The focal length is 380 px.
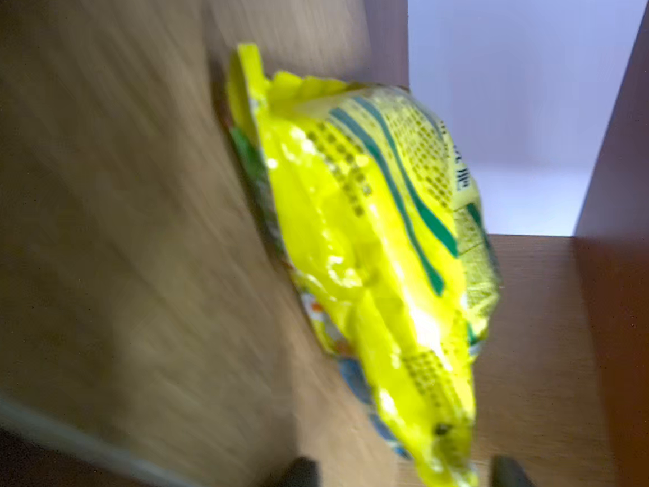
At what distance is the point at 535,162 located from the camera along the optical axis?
377mm

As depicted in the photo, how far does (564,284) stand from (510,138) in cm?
16.0

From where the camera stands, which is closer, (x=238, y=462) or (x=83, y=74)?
(x=83, y=74)

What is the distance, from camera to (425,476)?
9.4 cm

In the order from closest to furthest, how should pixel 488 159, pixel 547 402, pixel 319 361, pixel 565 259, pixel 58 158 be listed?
pixel 58 158, pixel 319 361, pixel 547 402, pixel 565 259, pixel 488 159

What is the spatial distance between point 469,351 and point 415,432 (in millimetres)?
29

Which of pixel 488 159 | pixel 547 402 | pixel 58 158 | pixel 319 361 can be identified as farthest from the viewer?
pixel 488 159

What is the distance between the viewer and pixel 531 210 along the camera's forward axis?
40.5cm

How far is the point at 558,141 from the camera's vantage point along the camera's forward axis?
0.358m

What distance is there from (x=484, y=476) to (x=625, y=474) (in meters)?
0.085

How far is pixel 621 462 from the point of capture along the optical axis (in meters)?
0.203

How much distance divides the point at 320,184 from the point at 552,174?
40.0 cm

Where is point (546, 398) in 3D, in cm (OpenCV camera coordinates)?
(16.0, 10.5, 24.7)

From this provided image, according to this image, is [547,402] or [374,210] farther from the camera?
[547,402]

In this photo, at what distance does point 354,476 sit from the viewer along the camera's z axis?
16.3 cm

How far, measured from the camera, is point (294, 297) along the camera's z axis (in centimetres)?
10.8

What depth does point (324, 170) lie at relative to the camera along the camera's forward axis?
0.073m

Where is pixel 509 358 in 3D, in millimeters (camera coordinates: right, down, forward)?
(144, 84, 273)

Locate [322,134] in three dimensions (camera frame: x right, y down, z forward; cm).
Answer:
(0.0, -1.9, 7.3)

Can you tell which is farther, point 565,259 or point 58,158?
point 565,259

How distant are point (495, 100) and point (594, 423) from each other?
287 millimetres

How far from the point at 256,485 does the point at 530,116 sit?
391 millimetres

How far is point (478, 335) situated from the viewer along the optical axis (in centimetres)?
11.1
